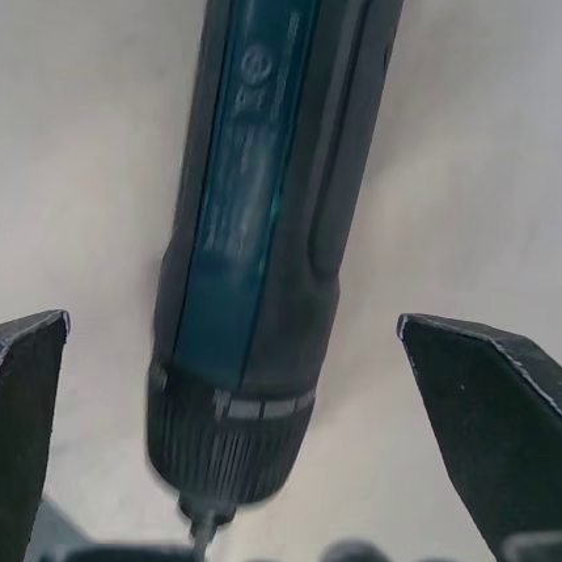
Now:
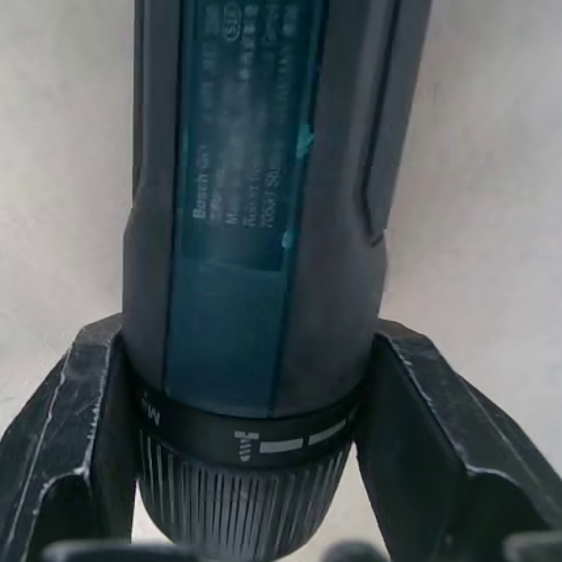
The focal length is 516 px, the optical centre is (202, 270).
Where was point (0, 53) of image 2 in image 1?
[85, 148]
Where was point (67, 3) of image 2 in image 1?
[133, 115]
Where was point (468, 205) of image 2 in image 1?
[418, 245]
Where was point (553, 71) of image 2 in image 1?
[465, 153]
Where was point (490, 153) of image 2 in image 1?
[429, 209]
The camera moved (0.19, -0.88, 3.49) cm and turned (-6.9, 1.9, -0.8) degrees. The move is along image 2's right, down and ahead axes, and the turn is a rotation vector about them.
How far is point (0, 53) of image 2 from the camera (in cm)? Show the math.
In image 1: (85, 148)
Lens distortion: small
Without the rotation = (85, 148) rotated by (6.9, -1.9, 0.8) degrees = (64, 77)
Parallax in x = 64 - 0 = 64 px
Pixels from centre = 64 - 202 = -138 px
Depth = (focal length · move right - pixels from centre · move ahead) / parallax = (516 · 0.19 - (-138) · 3.49) / 64 = (98.04 - (-481.62)) / 64 = 579.66 / 64 = 9.1 cm
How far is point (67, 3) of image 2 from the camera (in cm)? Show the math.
In image 1: (133, 115)
Lens distortion: small
Without the rotation = (133, 115) rotated by (6.9, -1.9, 0.8) degrees = (115, 42)
Parallax in x = 115 - 67 = 48 px
Pixels from centre = 115 - 202 = -87 px
Depth = (focal length · move right - pixels from centre · move ahead) / parallax = (516 · 0.19 - (-87) · 3.49) / 48 = (98.04 - (-303.63)) / 48 = 401.67 / 48 = 8.4 cm
